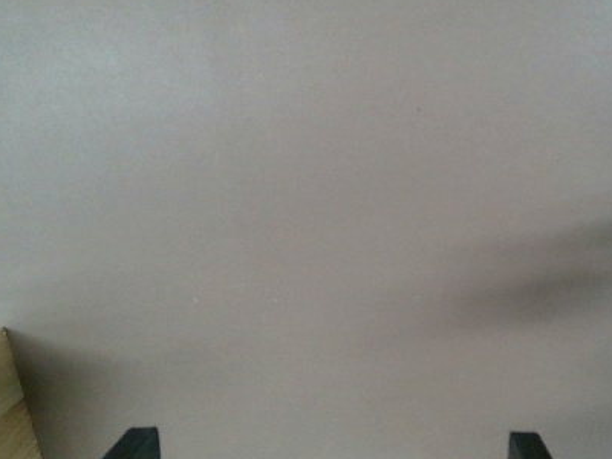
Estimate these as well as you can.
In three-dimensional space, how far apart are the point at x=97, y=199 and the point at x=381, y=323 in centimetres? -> 28.4 centimeters
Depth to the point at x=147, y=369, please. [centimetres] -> 59.5 centimeters
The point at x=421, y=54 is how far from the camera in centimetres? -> 49.2 centimeters
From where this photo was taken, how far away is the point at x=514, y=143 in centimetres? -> 49.5 centimeters
